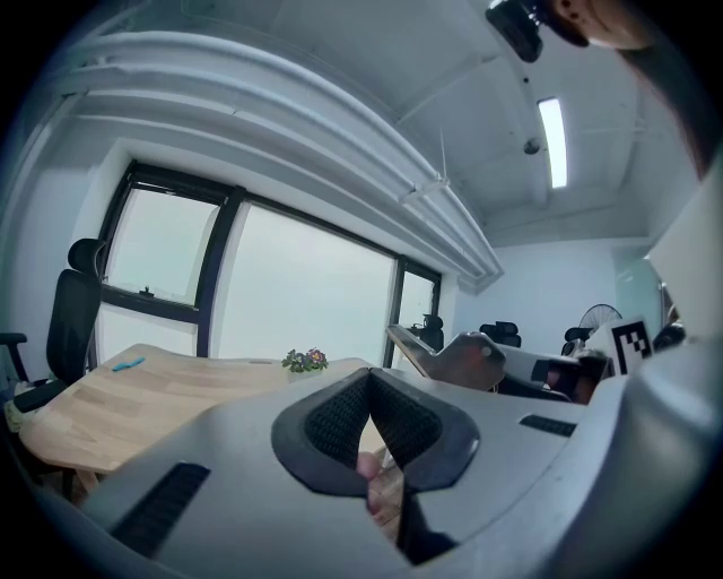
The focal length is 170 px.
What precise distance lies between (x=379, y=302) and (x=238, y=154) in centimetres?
170.3

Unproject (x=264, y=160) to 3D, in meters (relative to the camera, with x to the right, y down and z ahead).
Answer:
(-0.607, -0.778, 0.813)

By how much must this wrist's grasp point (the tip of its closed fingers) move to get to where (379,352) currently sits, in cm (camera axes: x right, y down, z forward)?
(15.8, 67.3, 170.2)

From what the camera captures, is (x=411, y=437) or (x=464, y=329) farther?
(x=464, y=329)

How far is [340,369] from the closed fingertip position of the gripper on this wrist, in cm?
93.1

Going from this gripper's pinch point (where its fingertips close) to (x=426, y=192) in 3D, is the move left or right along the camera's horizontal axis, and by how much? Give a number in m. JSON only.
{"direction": "right", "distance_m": 0.436}

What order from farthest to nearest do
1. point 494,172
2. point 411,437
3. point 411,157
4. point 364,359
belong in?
point 494,172
point 364,359
point 411,157
point 411,437

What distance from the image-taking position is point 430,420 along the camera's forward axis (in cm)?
6.0

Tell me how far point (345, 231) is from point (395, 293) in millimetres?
866

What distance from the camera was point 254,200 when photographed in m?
1.035

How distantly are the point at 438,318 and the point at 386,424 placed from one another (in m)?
1.827

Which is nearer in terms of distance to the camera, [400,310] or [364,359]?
[364,359]

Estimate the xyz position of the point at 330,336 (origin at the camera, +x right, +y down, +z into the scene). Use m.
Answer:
(-0.299, 0.443, 1.468)

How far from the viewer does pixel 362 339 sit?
1.676m

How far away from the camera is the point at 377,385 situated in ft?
0.315

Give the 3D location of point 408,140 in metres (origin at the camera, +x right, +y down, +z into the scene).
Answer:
(0.510, -1.684, 1.574)

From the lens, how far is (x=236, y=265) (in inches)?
40.80

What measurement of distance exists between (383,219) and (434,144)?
150.0 cm

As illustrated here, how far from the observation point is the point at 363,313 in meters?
1.682

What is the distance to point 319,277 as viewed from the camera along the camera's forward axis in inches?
55.58

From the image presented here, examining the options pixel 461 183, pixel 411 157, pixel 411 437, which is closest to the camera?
pixel 411 437

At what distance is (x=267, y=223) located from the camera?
1153 mm

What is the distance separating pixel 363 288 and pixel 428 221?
928 millimetres

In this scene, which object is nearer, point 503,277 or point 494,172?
point 494,172

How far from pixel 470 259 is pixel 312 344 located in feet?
7.819

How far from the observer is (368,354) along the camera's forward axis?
1.724 meters

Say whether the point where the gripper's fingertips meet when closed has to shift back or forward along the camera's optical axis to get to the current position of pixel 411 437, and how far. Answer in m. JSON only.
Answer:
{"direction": "back", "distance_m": 0.043}
